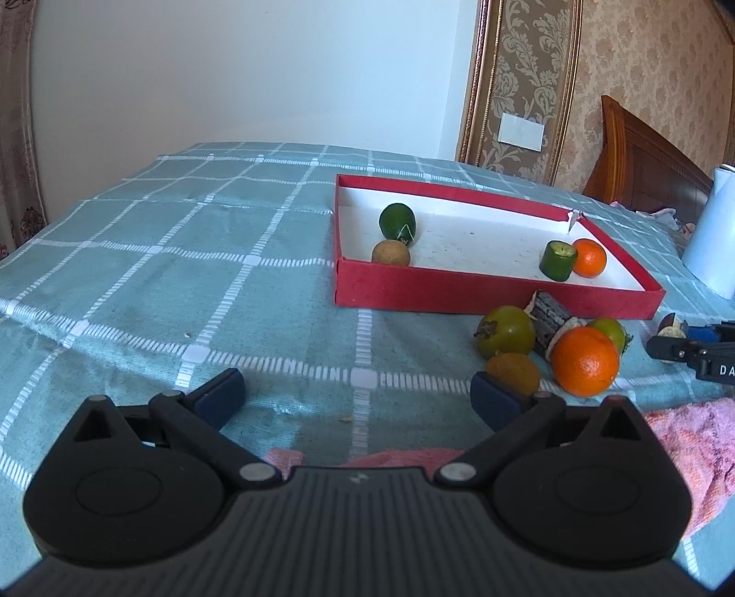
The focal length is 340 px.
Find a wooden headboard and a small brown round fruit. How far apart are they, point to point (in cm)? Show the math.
Wooden headboard: pixel (639, 171), depth ≈ 94.7 cm
Small brown round fruit: pixel (389, 251), depth ≈ 23.3 cm
Difference across the image ≈ 117.8 cm
Depth difference = 94.7 − 23.3 = 71.4 cm
Distance = √(difference across the image² + depth difference²) = √(117.8² + 71.4²) = 137.7 cm
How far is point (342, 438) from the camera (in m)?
0.13
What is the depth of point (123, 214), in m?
0.30
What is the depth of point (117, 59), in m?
0.54
